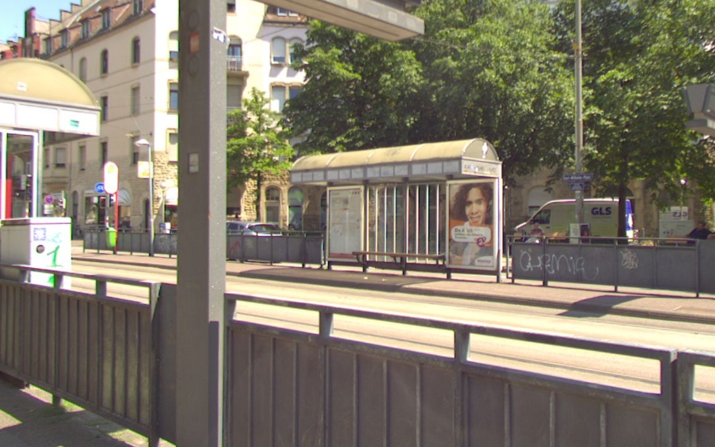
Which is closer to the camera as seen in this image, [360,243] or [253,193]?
[360,243]

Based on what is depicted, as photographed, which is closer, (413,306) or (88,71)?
(413,306)

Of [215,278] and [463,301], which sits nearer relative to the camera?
[463,301]

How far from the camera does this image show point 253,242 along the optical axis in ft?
63.1

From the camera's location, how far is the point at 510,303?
35.8 ft

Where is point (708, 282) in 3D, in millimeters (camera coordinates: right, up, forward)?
(5822, -953, 10513)

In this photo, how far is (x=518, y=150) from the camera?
25.5 meters

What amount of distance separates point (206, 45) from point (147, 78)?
147 ft

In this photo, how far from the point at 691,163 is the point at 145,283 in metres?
20.3

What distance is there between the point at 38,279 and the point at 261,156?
120ft

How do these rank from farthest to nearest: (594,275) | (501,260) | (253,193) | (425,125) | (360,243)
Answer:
(253,193)
(425,125)
(360,243)
(501,260)
(594,275)

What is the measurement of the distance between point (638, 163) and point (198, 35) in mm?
28965

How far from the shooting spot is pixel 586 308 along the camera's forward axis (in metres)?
9.97

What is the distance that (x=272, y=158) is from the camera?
40690mm

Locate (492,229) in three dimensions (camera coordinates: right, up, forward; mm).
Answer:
(2805, -114, 13327)

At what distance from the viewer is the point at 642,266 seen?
36.9 feet

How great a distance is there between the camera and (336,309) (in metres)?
10.8

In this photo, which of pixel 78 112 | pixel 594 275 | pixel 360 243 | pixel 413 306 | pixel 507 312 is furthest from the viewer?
pixel 360 243

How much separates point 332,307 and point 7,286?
611cm

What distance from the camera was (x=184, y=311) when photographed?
34.9ft

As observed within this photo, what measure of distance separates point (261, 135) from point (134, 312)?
1312 inches

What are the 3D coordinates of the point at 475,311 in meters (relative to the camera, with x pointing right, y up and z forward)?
(1.92, -1.38, 10.47)

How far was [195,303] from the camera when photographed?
1162 centimetres
